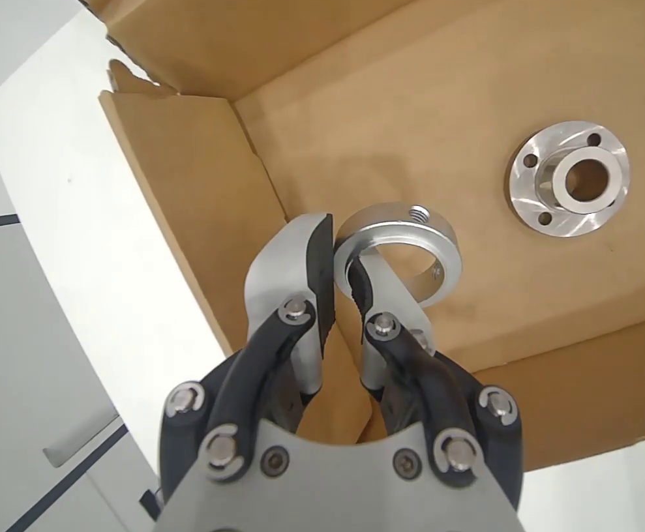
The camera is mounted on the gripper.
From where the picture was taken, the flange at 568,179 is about 0.137 m away.
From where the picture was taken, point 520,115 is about 0.143 m away.
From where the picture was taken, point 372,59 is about 0.152 m away.
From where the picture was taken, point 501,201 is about 0.156 m away.
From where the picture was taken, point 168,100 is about 0.142 m away.
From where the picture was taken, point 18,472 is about 0.364 m away.
